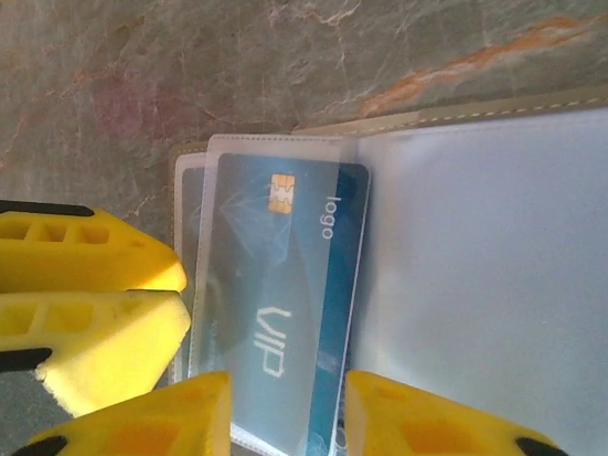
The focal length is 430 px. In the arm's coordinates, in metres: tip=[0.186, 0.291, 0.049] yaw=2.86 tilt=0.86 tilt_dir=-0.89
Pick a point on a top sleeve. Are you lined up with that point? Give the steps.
Top sleeve: at (284, 288)
Where the gripper would land if lowered straight down: (360, 363)
Gap right in the image ≈ -0.024 m
Gap up in the image ≈ 0.017 m
Image right, in the arm's axes = (cos(yaw), sin(yaw)) = (cos(2.86), sin(2.86)) = (-0.961, 0.278)
Image up, in the arm's axes = (-sin(yaw), cos(yaw)) = (-0.278, -0.961)
Move = gap right × image right + gap up × image up = -0.024 × (-0.961, 0.278) + 0.017 × (-0.278, -0.961) = (0.018, -0.023) m
New position = tip + move = (0.186, 0.291) + (0.018, -0.023) = (0.204, 0.268) m
Distance to move = √(0.018² + (-0.023)²) = 0.029 m
Lined up (within 0.02 m)? 0.029 ≥ 0.02, so no
